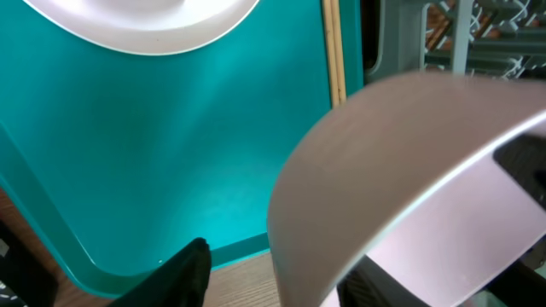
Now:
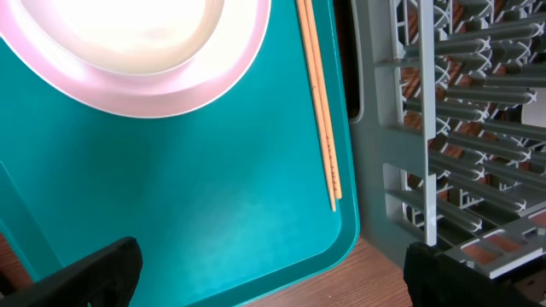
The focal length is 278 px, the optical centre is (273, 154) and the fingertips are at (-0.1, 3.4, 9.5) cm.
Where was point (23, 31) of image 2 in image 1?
out of view
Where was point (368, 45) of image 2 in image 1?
out of view
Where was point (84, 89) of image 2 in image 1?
[78, 21]
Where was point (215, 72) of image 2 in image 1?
[219, 8]
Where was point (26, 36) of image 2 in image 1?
out of view
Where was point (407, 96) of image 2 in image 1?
[429, 48]
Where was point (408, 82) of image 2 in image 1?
[432, 30]
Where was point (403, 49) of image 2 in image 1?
out of view
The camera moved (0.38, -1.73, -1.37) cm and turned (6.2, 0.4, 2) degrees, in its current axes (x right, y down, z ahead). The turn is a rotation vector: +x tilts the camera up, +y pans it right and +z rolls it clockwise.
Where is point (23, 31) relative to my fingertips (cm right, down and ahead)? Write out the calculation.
Same point in image 1: out of view, so can't triangulate
Depth by eye ≈ 18.7 cm
Right of the camera ≈ -17.0 cm
Down from the camera ≈ -8.3 cm
From the fingertips = (right, down, depth) − fingertips = (-17.0, -8.3, 18.7) − (-0.1, 3.4, 9.5) = (-16.9, -11.7, 9.2) cm
Is that point where the fingertips would close? no
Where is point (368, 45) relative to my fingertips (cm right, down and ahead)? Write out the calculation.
Same point in image 1: out of view, so can't triangulate
Depth by eye ≈ 22.1 cm
Right of the camera = (x − centre x) × depth ÷ focal length = (368 − 273) × 22.1 ÷ 278 = 7.6 cm
Down from the camera = (y − centre y) × depth ÷ focal length = (45 − 154) × 22.1 ÷ 278 = -8.7 cm
From the fingertips = (right, down, depth) − fingertips = (7.6, -8.7, 22.1) − (-0.1, 3.4, 9.5) = (7.7, -12.1, 12.6) cm
Is that point where the fingertips would close? no
